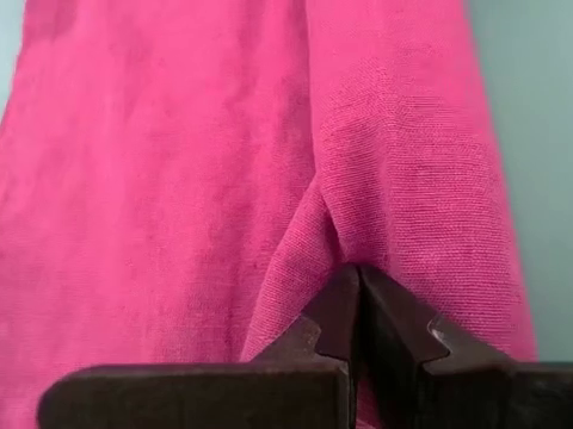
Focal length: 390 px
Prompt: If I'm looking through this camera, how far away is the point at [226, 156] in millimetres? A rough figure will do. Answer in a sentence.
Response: It's roughly 141 millimetres from the lens.

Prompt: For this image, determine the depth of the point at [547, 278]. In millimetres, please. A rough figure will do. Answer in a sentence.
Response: I'd estimate 97 millimetres.

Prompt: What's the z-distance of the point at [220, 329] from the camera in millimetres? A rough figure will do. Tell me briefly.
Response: Looks like 125 millimetres.

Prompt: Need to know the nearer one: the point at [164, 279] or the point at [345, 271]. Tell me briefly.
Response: Closer: the point at [345, 271]

